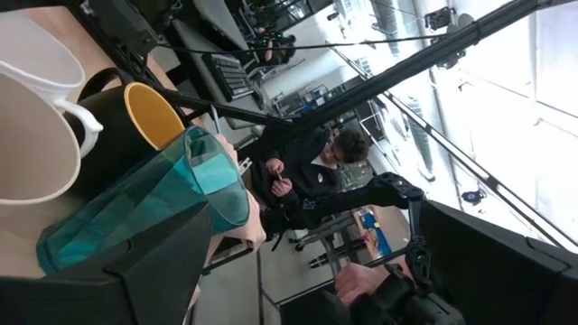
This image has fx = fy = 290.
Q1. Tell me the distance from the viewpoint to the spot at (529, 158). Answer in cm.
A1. 343.2 cm.

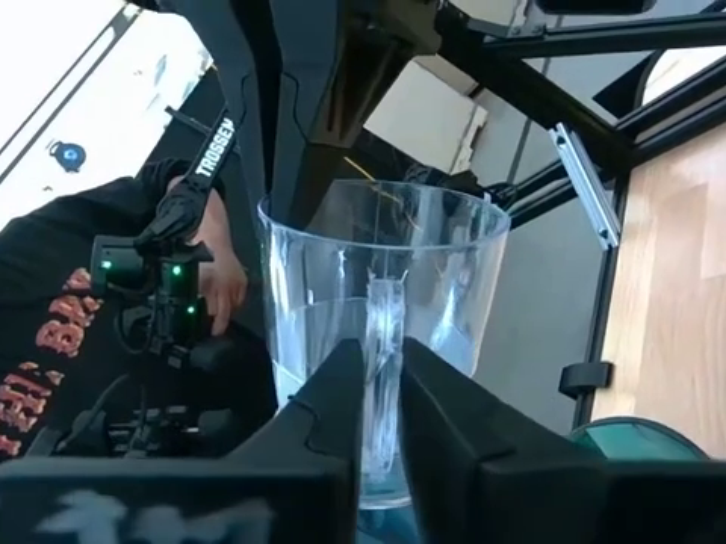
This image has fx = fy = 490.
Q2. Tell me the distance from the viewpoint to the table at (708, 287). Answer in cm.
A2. 43.1 cm.

